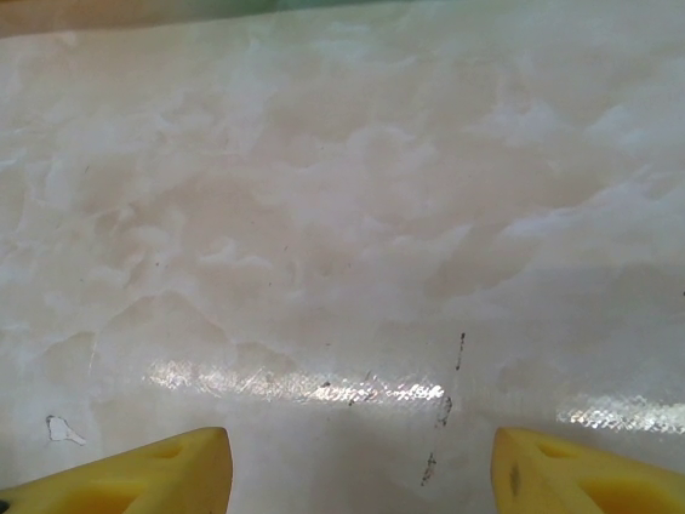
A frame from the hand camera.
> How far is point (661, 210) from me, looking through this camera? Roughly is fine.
4 in
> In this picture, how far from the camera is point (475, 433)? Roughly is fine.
4 in
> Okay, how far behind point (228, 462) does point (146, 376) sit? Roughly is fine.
2 in
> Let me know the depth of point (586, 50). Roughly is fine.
5 in
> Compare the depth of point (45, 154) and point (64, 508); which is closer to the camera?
point (64, 508)
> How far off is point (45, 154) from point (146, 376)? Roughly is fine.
4 in
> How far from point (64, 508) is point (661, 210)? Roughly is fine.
5 in
